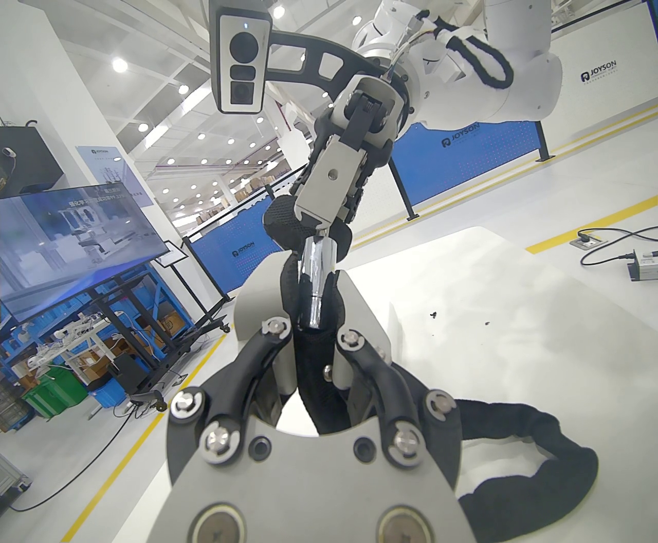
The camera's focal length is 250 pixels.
Tell me the distance between the camera and the point at (x=458, y=375). (in centimetres) Answer: 26.4
Is the point at (x=150, y=210) nearer the camera than the point at (x=101, y=216), or is it the reverse? Answer: point at (x=101, y=216)
depth check: the point at (x=553, y=330) vs the point at (x=245, y=90), which is farther Answer: point at (x=553, y=330)
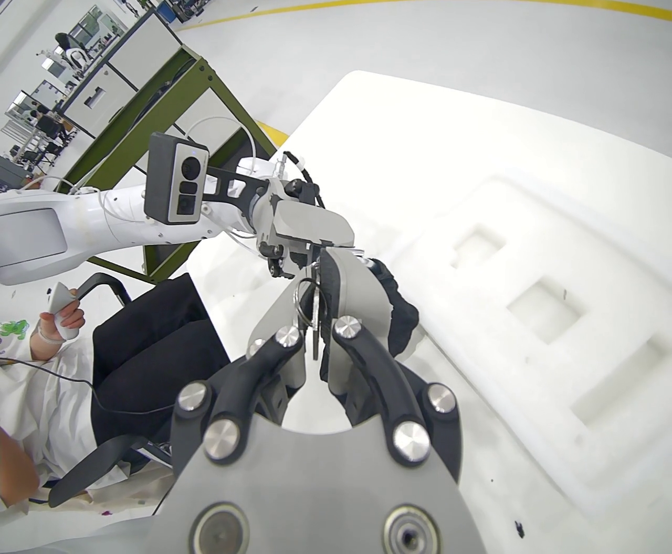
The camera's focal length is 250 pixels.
Tell me the distance between the camera and the point at (x=327, y=425). (in centimetres) Answer: 32.2
Is the point at (x=118, y=287) nearer the camera than the point at (x=454, y=385), or is it the reverse? Answer: point at (x=454, y=385)
depth check: the point at (x=44, y=230) vs the point at (x=52, y=170), which is farther Answer: point at (x=52, y=170)
